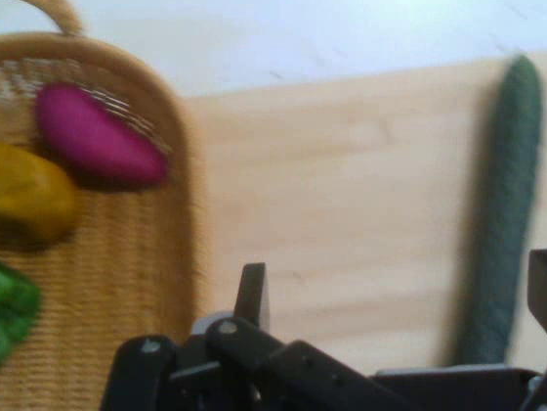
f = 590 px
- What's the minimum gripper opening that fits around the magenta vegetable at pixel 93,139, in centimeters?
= 4
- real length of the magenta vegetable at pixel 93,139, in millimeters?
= 103
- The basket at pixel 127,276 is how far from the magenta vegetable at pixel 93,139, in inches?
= 4
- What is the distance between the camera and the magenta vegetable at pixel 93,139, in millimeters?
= 417
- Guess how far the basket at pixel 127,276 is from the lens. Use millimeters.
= 415
